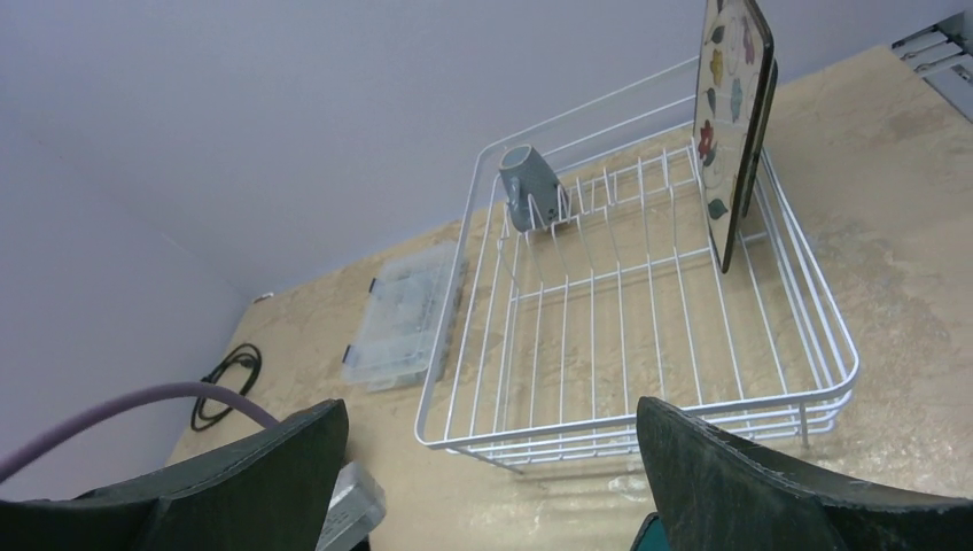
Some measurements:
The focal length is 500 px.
By how much should the gripper move forward to bring its tips level with the dish rack at pixel (609,320) (centimeters)? Just the number.
Answer:
27.1
Where does the dish rack at pixel (609,320) sit laterally compared with the fingertips (centimeters)?
Answer:
12.5 to the right
